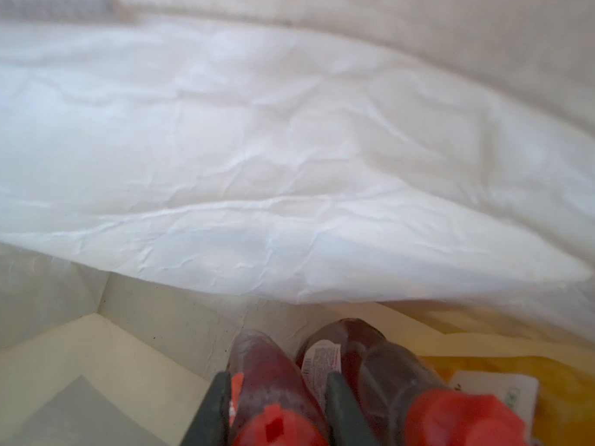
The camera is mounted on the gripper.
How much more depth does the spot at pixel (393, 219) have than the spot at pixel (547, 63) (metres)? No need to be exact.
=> 0.02 meters.
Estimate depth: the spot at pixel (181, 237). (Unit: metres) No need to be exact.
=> 0.08 meters.
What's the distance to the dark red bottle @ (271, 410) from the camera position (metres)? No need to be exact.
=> 0.07 meters.
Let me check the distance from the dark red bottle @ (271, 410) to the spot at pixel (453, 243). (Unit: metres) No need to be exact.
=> 0.06 meters.
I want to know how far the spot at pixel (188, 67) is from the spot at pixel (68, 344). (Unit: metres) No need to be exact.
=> 0.24 meters.
